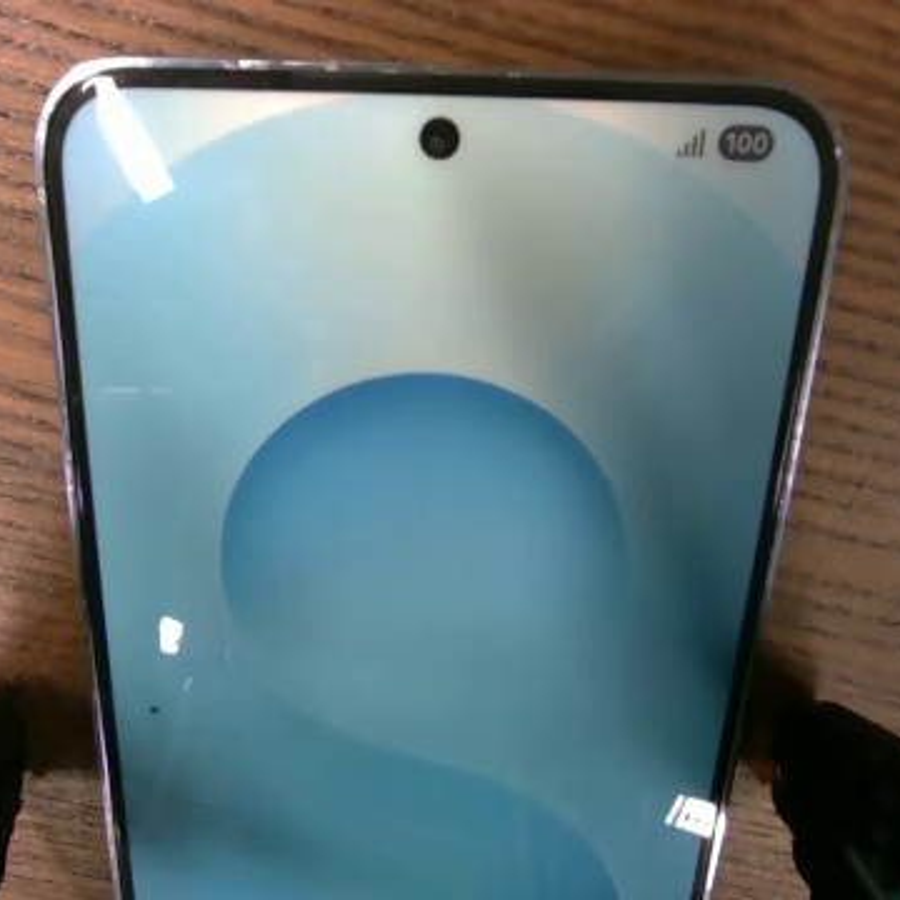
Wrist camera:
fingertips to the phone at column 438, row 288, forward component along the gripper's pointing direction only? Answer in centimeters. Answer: ~0.5 centimetres
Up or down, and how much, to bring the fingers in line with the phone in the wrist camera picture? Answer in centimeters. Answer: 5.2 centimetres up
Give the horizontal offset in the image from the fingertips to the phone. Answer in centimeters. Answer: 0.3 centimetres to the right
